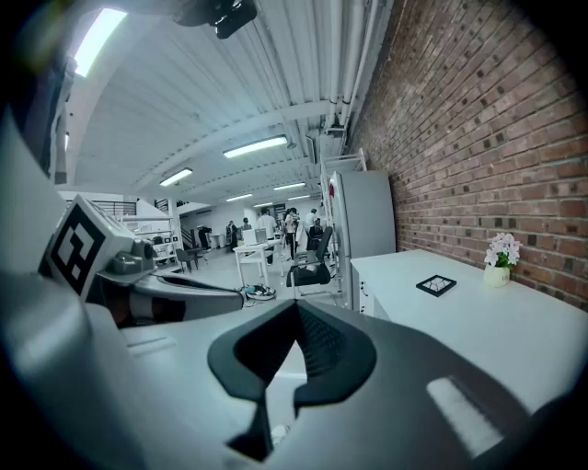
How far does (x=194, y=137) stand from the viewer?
1877mm

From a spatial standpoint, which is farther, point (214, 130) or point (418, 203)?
point (214, 130)

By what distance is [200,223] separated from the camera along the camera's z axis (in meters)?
4.293

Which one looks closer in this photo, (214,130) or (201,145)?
(214,130)

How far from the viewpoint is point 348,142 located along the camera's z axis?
2.262m

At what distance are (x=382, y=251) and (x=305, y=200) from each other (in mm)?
2999

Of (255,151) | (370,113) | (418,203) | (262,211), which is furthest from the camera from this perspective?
(262,211)

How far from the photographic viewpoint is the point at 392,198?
1237 millimetres

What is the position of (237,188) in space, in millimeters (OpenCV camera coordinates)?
(-1780, -1478, 4098)

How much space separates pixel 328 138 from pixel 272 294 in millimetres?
2822

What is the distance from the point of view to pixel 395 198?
3.878 feet

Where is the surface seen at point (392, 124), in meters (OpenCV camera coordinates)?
(0.885, -0.995, 0.882)

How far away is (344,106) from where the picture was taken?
128.6 centimetres

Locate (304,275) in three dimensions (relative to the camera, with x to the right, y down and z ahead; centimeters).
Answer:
(11.0, 44.3, 148.2)

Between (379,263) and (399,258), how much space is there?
0.161 metres

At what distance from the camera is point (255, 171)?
12.455ft

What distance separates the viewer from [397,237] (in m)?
1.238

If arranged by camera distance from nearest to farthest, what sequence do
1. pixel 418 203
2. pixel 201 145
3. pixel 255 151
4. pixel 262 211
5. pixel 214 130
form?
pixel 418 203, pixel 214 130, pixel 201 145, pixel 255 151, pixel 262 211

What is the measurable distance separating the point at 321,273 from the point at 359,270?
2.433 ft

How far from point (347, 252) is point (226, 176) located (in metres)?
4.192

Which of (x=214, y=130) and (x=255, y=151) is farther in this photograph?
(x=255, y=151)

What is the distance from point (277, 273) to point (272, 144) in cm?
254.3

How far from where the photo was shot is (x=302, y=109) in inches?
64.64
